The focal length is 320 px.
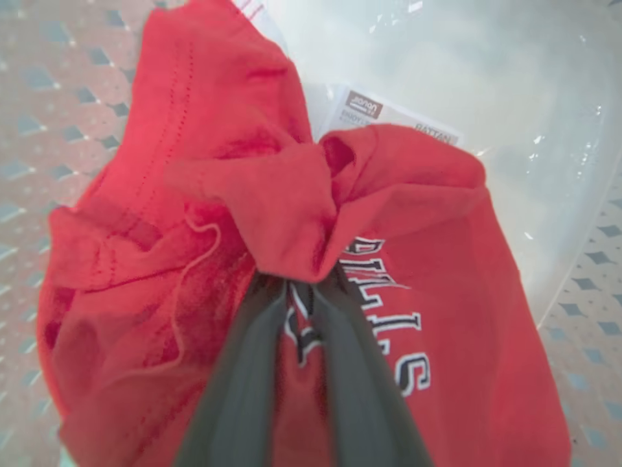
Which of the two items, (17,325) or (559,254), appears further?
(559,254)

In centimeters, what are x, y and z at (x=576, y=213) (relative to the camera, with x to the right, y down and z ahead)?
(11.8, -0.9, 13.7)

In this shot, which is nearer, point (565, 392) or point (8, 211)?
point (8, 211)

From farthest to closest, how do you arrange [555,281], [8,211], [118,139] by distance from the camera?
[555,281] → [118,139] → [8,211]

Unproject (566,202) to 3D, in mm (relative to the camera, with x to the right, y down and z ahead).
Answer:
(117, -14, 142)

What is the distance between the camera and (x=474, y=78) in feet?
0.482

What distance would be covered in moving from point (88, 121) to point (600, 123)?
0.207 meters

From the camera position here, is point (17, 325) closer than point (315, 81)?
Yes

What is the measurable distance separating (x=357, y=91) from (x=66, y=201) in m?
0.128

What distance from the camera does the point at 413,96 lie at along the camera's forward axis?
14.8 centimetres

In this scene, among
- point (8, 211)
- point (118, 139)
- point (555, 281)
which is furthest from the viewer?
point (555, 281)

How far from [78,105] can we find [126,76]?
21 millimetres

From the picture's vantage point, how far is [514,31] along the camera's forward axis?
0.460 feet

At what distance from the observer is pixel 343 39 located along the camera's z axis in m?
0.141

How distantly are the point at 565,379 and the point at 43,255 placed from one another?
0.208m

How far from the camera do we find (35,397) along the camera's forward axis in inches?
4.39

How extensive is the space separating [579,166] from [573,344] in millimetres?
78

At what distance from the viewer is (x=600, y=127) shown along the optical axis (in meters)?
0.134

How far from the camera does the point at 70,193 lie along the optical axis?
0.360 ft

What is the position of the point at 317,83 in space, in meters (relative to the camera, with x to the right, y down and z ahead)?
(0.003, -0.069, 0.144)

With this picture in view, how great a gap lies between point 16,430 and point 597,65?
0.269 m

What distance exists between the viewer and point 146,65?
109mm

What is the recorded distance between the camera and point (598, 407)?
0.111 m
